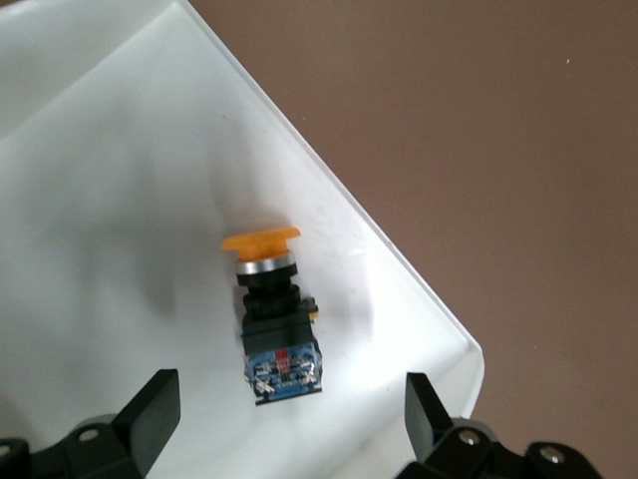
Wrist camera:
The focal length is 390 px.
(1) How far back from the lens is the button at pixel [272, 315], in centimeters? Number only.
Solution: 18.6
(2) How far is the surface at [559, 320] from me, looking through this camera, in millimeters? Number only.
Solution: 437
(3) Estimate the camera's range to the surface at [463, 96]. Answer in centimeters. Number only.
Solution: 42.8
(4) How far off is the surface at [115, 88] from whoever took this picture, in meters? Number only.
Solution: 0.198
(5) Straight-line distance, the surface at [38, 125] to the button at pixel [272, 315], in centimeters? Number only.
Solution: 15.4
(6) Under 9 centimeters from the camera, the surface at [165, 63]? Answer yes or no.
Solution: No.
